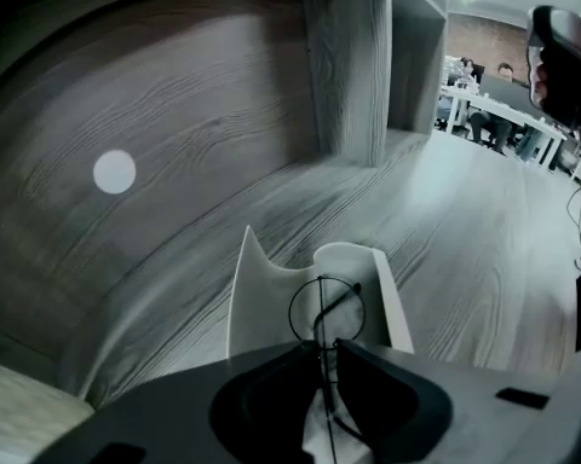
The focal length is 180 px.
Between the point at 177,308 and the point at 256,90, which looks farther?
the point at 256,90

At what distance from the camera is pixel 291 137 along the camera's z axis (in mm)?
294

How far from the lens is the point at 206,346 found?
0.133 metres

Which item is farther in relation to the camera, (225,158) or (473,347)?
(225,158)

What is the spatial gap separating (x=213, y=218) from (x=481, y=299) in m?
0.318

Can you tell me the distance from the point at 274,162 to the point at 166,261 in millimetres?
216

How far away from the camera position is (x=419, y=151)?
11.20 inches

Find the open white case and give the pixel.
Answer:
(254, 301)

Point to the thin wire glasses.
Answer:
[326,307]

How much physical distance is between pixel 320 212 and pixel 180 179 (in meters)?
0.183

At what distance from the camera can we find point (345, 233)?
182mm

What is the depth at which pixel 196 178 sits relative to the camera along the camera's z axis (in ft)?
0.776

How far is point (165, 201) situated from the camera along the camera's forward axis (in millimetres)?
223

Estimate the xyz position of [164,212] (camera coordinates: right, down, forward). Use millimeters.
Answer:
(-169, -29, 227)

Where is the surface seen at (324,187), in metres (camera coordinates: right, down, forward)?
(0.046, -0.062, 0.246)

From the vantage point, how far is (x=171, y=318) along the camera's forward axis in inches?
6.26

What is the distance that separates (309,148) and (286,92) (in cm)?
10.7

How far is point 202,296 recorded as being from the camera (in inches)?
6.63

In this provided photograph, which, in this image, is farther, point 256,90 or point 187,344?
point 256,90
